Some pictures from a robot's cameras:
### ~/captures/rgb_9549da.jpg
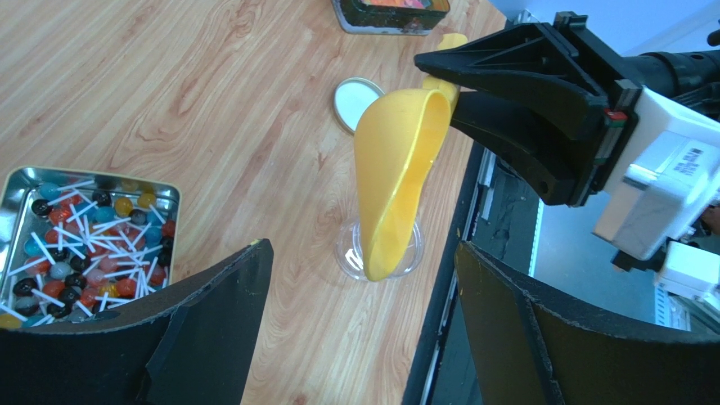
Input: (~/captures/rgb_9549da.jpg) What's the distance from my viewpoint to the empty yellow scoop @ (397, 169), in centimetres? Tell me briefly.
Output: 17.5 centimetres.
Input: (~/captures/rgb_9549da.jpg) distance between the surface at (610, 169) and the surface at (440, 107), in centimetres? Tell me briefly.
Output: About 10.0 centimetres, straight-line.
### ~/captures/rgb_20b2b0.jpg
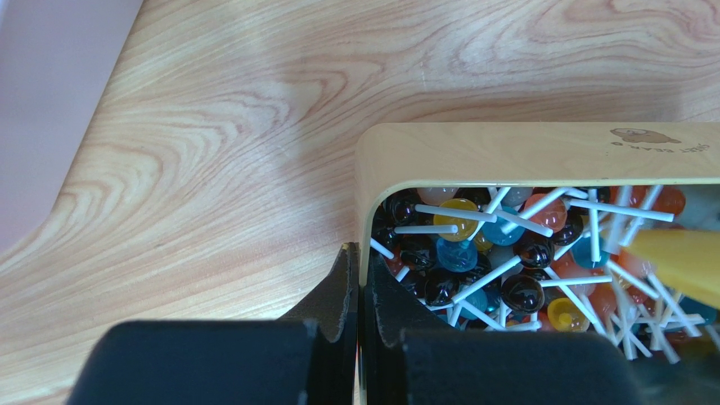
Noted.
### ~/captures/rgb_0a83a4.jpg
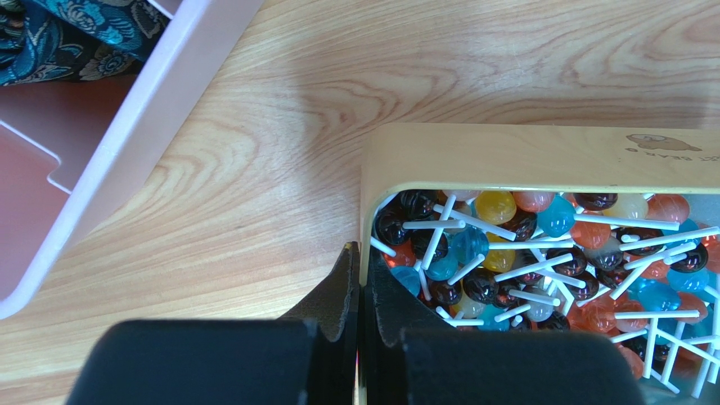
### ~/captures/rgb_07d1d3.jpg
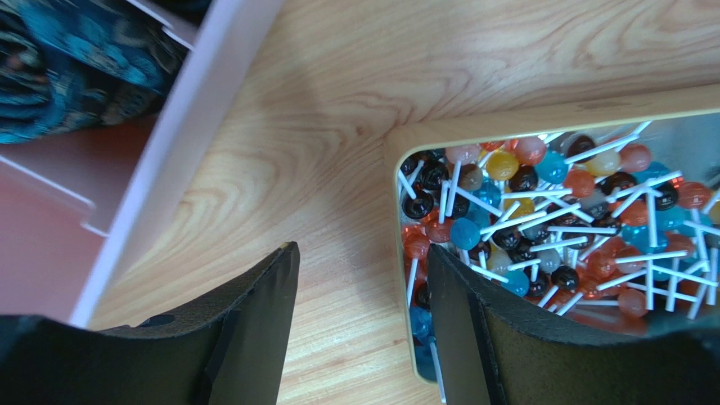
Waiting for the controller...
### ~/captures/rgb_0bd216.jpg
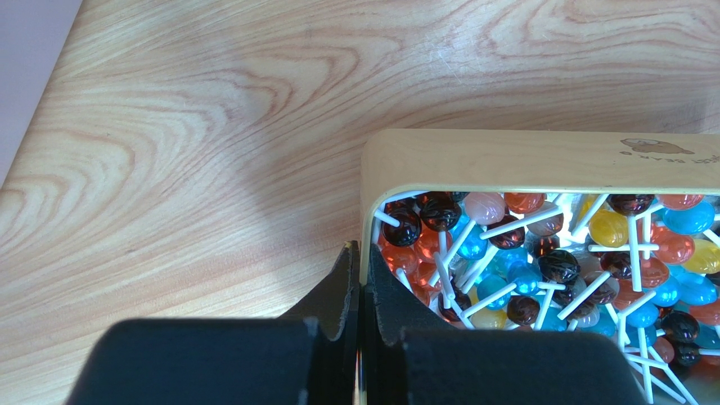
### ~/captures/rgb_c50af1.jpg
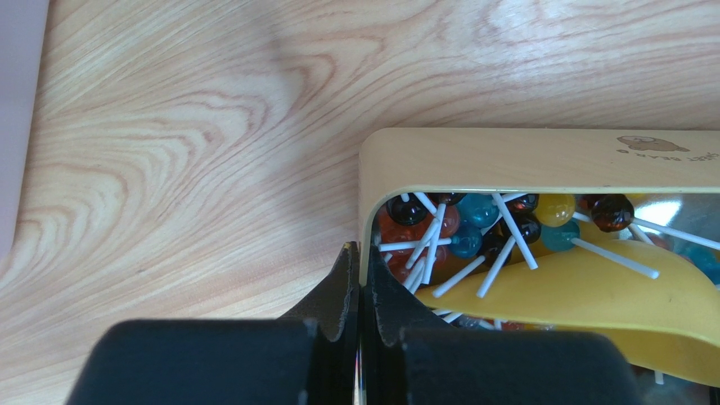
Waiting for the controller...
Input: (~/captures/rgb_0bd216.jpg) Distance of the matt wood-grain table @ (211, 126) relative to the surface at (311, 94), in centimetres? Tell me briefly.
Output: Approximately 4.3 centimetres.
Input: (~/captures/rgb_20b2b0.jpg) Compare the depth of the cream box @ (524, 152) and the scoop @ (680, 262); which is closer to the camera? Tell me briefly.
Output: The cream box is closer.
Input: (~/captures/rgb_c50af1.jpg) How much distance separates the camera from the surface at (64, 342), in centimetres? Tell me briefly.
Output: 20.0 centimetres.
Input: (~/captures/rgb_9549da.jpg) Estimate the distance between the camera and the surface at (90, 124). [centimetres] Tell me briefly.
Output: Estimated at 33.6 centimetres.
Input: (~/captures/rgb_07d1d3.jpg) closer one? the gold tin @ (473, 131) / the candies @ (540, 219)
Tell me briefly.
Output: The gold tin is closer.
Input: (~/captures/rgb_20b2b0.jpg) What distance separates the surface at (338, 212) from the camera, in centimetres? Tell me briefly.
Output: Roughly 19.9 centimetres from the viewpoint.
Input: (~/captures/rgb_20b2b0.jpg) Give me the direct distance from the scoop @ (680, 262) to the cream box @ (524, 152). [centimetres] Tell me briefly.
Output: Roughly 8.9 centimetres in a straight line.
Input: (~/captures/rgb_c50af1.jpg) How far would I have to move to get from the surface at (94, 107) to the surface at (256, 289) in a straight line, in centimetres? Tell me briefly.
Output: Just about 10.2 centimetres.
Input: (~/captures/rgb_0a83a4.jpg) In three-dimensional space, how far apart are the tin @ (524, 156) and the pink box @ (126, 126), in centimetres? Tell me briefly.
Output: Estimated: 11.6 centimetres.
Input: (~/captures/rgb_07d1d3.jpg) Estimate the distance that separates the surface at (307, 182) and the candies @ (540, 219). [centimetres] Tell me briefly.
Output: Somewhere around 11.6 centimetres.
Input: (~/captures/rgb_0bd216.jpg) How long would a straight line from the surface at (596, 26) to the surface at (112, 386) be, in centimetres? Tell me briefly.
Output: Straight line: 19.2 centimetres.
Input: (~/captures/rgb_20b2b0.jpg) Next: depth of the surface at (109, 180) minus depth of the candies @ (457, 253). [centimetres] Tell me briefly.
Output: by 3.0 centimetres
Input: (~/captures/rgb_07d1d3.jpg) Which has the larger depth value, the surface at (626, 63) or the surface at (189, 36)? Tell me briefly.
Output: It's the surface at (626, 63).
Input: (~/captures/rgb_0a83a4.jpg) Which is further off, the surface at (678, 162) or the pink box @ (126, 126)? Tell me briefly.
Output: the surface at (678, 162)
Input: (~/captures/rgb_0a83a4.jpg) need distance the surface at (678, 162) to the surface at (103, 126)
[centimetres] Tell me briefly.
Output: Roughly 19.8 centimetres.
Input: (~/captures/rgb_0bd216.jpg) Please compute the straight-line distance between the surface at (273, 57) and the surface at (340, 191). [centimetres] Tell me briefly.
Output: It comes to 6.3 centimetres.
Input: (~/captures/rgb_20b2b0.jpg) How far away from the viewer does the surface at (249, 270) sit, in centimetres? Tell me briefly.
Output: Its depth is about 21.0 centimetres.
